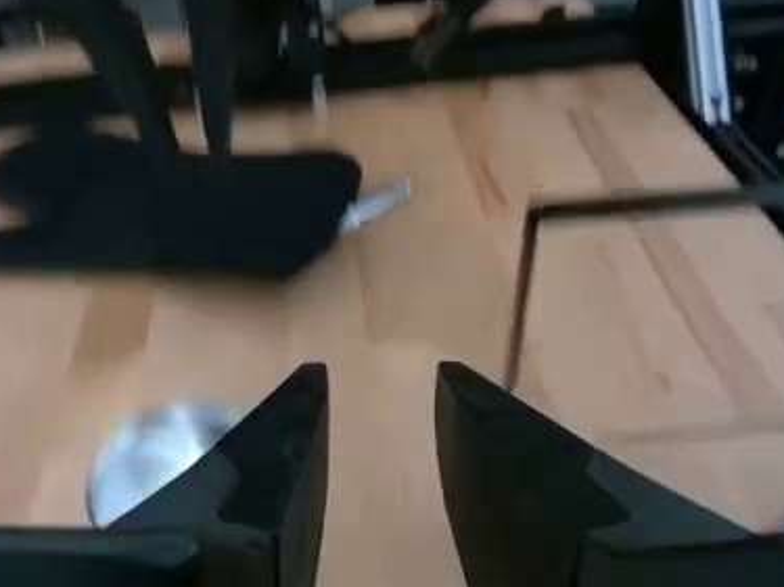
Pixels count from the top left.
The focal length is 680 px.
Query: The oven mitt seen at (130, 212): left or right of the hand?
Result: For alignment with the oven mitt seen at (130, 212), the direction of travel is left.
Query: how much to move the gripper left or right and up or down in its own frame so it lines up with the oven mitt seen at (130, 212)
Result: The in-plane displacement from the gripper axis to the oven mitt seen at (130, 212) amounts to 5.9 inches left and 3.0 inches down.
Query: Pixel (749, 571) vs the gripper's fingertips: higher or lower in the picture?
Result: In the picture, pixel (749, 571) appears lower than the gripper's fingertips.
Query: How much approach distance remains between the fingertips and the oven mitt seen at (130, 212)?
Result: The forward offset of the oven mitt seen at (130, 212) from the gripper's fingertips along the gripper's pointing direction is 15.4 inches.
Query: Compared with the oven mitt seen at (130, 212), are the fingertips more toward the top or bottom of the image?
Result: The fingertips are nearer the bottom of the image than the oven mitt seen at (130, 212).
